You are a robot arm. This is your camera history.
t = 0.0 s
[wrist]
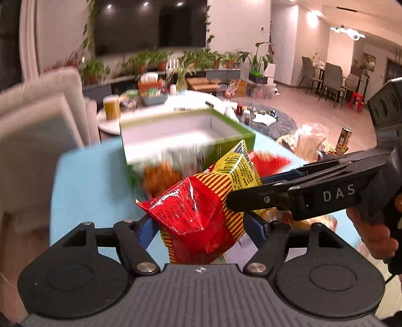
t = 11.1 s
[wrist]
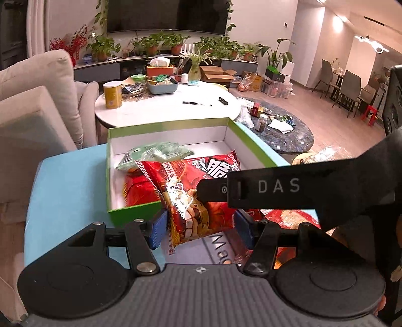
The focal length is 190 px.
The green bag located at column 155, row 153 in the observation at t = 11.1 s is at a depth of 12 inches.
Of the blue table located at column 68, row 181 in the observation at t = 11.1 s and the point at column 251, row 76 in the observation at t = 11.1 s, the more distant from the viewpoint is the point at column 251, row 76 in the observation at t = 11.1 s.
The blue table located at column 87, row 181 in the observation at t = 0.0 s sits 14 inches from the camera.
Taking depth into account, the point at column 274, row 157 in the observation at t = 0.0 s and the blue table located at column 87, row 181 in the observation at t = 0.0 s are 15 inches apart.
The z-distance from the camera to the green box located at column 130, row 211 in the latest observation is 8 inches.
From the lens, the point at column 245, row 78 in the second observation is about 92 inches away.
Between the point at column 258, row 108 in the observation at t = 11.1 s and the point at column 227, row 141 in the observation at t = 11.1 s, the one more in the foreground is the point at column 227, row 141 in the observation at t = 11.1 s.
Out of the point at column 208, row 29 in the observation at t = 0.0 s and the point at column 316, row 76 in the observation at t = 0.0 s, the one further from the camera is the point at column 316, row 76 in the observation at t = 0.0 s.
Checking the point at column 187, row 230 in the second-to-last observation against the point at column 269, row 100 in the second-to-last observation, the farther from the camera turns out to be the point at column 269, row 100 in the second-to-last observation.
